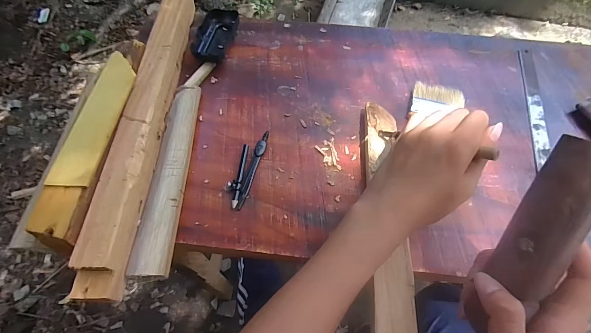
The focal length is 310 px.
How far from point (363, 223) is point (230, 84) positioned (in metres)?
0.297

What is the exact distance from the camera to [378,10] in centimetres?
201.4

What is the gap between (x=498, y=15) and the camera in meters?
2.226

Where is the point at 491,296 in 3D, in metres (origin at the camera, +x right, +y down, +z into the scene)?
(0.139, 0.092, 0.222)

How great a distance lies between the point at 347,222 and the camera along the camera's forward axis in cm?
29.1

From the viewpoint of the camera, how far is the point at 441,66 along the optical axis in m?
0.478

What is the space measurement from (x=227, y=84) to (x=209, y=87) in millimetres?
27

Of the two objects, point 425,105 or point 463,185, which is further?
point 425,105

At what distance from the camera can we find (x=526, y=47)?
1.657 feet

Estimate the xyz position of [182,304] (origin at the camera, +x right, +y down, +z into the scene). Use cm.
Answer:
(-41.1, 50.1, 114.0)

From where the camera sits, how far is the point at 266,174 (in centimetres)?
37.9

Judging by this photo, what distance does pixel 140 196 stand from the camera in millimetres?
342

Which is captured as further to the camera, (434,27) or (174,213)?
(434,27)

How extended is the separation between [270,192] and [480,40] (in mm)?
436

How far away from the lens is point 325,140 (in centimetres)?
40.3

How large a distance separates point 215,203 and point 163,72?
0.193 metres

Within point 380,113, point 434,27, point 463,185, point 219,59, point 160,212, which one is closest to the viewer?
point 463,185

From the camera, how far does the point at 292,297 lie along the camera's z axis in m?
0.261

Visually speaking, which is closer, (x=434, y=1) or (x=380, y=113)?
(x=380, y=113)

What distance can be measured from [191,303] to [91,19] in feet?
7.392

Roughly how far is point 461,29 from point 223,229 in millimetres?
2322

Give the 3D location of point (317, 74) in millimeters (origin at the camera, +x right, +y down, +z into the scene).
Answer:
(33, -138, 471)

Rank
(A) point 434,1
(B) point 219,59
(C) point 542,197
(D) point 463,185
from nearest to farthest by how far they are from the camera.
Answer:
(C) point 542,197 < (D) point 463,185 < (B) point 219,59 < (A) point 434,1
